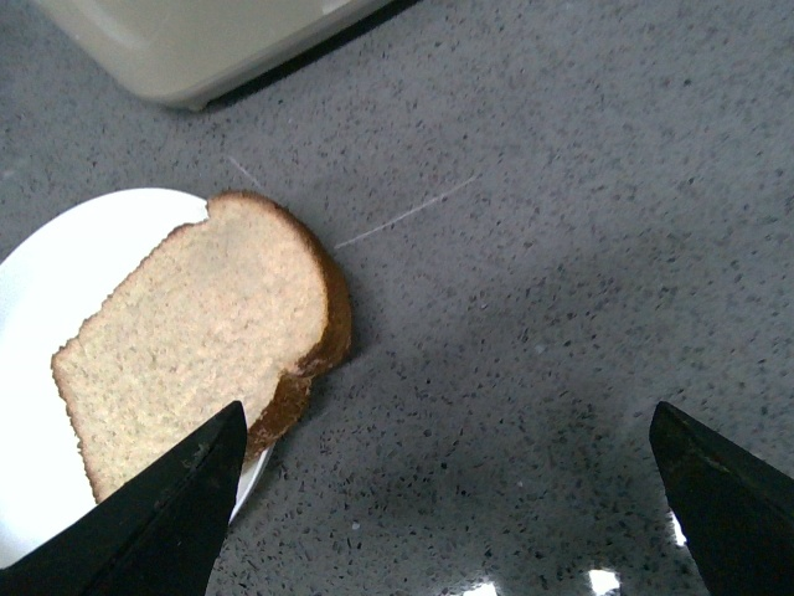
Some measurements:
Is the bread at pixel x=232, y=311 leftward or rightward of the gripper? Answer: Horizontally, the bread at pixel x=232, y=311 is offset from the gripper to the left.
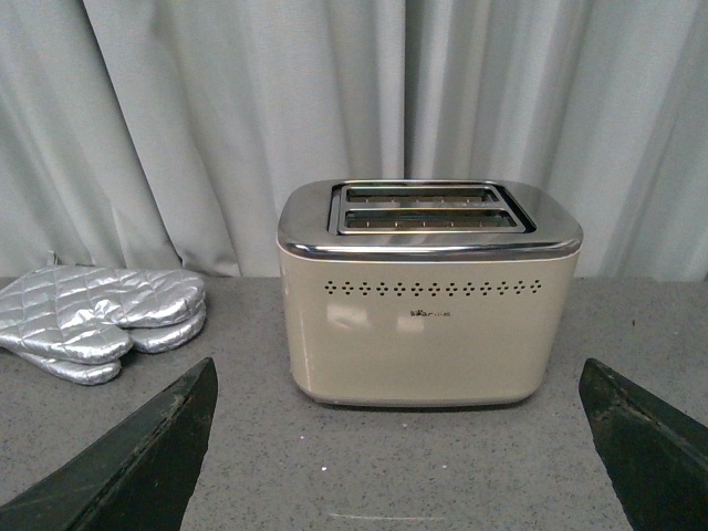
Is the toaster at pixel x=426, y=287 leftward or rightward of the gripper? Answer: Horizontally, the toaster at pixel x=426, y=287 is offset from the gripper to the right.
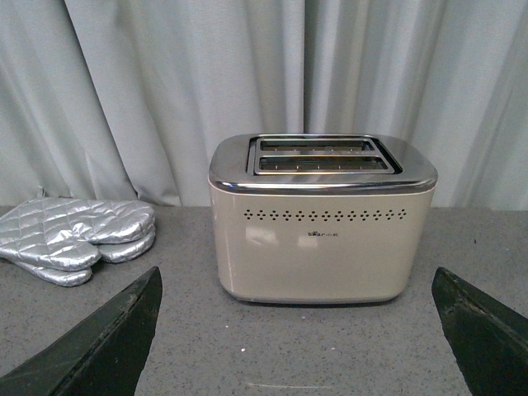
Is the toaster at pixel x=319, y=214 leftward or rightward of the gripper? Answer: Horizontally, the toaster at pixel x=319, y=214 is offset from the gripper to the right.
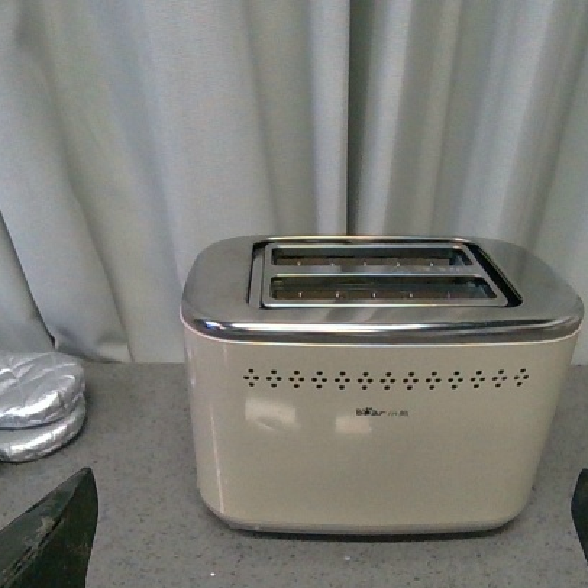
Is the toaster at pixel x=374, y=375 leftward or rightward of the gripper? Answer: Horizontally, the toaster at pixel x=374, y=375 is offset from the gripper to the right.
